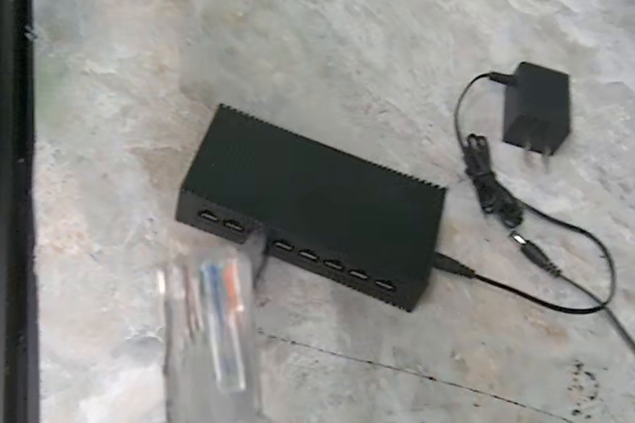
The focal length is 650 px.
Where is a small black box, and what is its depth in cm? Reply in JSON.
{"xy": [345, 218], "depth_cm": 35.3}
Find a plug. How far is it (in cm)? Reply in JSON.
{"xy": [538, 85], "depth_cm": 42.7}
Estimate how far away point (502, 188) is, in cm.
39.0
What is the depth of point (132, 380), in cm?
32.1
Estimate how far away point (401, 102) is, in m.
0.440
